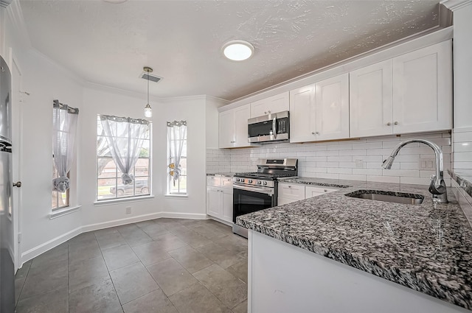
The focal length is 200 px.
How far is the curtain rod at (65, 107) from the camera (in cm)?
288.1
